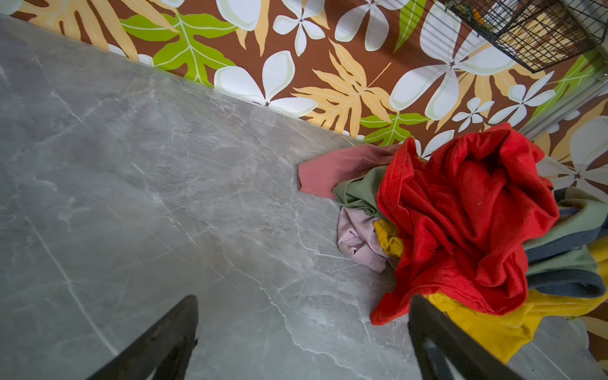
Operator: Lateral shift needed to align the end effector with the green cloth at (355, 193)?
Robot: Should be 8.9 cm to the right.
Operator: If the gripper were to line up with the pale lilac cloth at (359, 247), would it shift left or right?
Robot: Pretty sure it's right.
Operator: Quick sanity check: is the bright red cloth at (471, 202) closer than 30 cm to the end effector tips? Yes or no?
Robot: yes
